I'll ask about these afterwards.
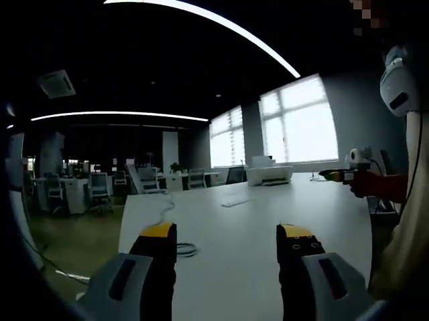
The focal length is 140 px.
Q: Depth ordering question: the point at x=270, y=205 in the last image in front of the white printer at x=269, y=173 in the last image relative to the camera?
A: Yep.
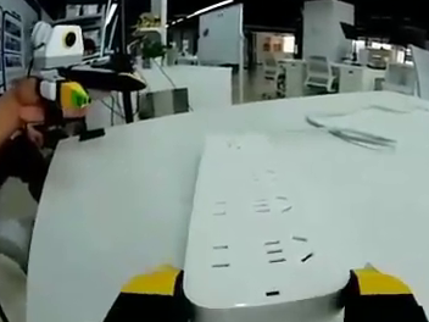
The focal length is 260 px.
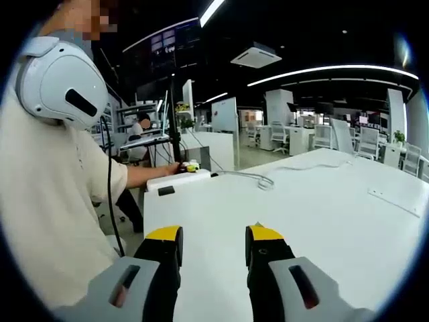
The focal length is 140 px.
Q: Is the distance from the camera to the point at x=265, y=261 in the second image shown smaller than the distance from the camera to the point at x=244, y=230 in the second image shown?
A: Yep.
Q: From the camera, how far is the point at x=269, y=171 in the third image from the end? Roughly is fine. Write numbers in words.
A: Forty-eight inches.
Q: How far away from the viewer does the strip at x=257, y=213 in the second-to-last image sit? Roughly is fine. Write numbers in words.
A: Six inches.
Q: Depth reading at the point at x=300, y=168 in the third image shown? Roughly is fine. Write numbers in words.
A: Nineteen inches.
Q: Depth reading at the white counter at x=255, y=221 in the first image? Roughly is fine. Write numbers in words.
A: Seventeen inches.
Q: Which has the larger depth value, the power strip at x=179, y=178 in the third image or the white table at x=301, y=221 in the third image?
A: The power strip.
